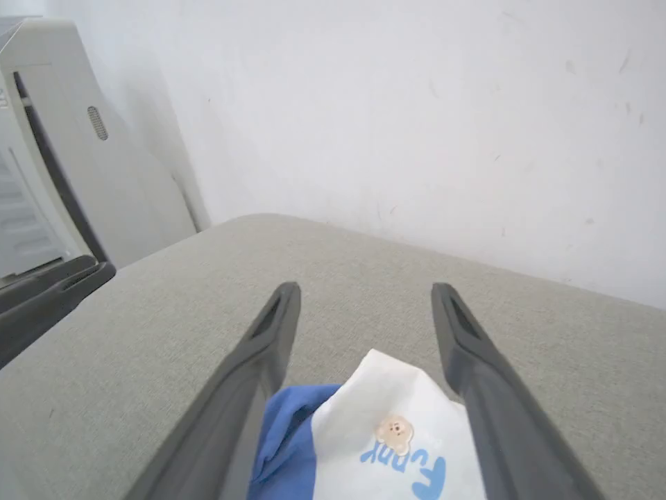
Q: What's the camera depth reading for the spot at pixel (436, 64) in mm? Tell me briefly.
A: That's 520 mm.
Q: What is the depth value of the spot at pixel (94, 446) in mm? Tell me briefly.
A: Approximately 288 mm.
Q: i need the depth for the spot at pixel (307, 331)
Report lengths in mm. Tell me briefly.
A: Close to 353 mm.
